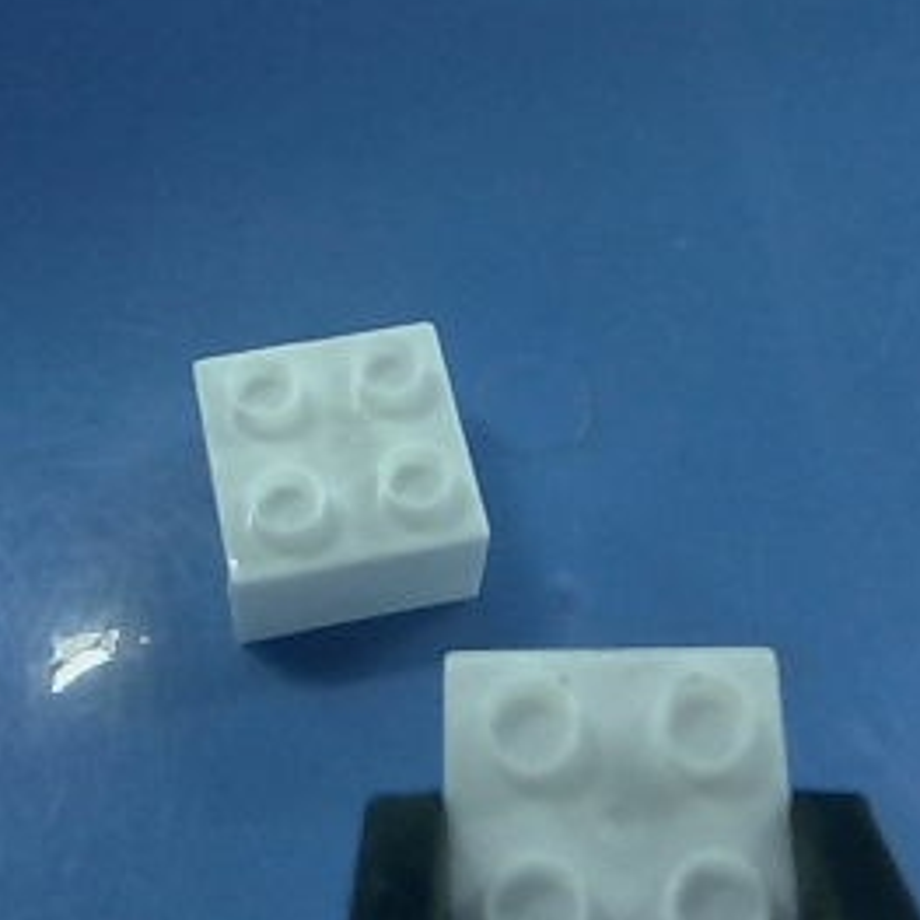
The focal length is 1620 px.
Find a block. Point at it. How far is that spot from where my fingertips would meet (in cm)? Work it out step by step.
Where the fingertips would meet: at (620, 905), depth ≈ 16.0 cm
Block: at (355, 515), depth ≈ 19.7 cm
Ahead = object depth - fingertip depth = 19.7 - 16.0 = 3.7 cm
Right of the fingertips ≈ -3.0 cm
Down from the fingertips ≈ -3.3 cm
Straight-line distance = sqrt(ahead^2 + right^2 + down^2) = sqrt(3.7^2 + (-3.0)^2 + (-3.3)^2) = 5.8 cm
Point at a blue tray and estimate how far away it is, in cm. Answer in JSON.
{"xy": [904, 187], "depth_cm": 25.8}
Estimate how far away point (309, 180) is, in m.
0.25
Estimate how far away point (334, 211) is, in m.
0.25
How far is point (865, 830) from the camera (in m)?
0.14
